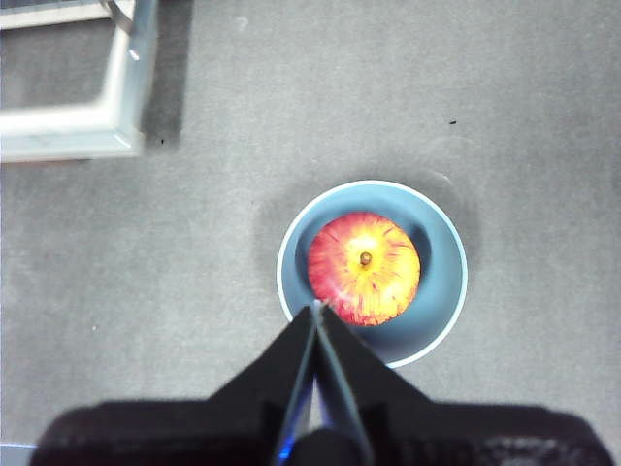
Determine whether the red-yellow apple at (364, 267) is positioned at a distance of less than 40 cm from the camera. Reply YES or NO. YES
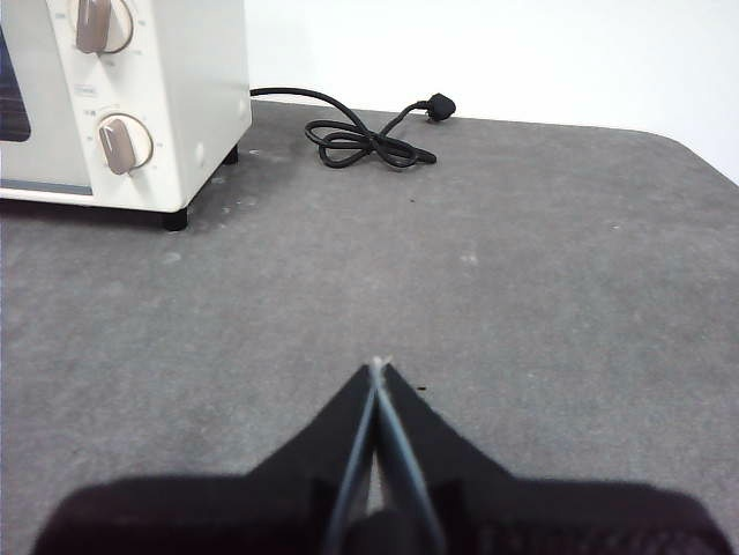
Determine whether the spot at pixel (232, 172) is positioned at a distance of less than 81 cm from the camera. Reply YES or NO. YES
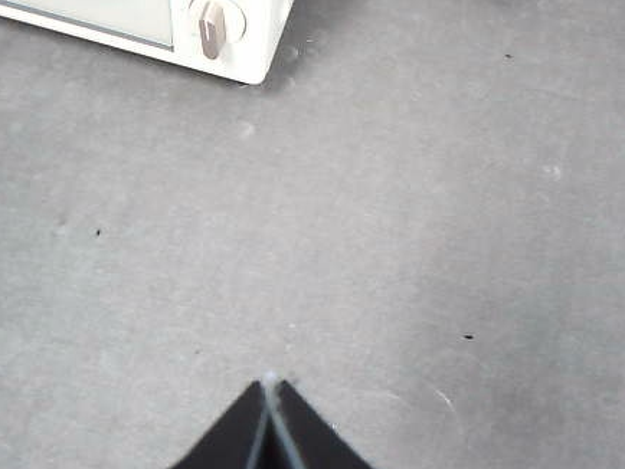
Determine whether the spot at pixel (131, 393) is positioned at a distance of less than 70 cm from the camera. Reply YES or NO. YES
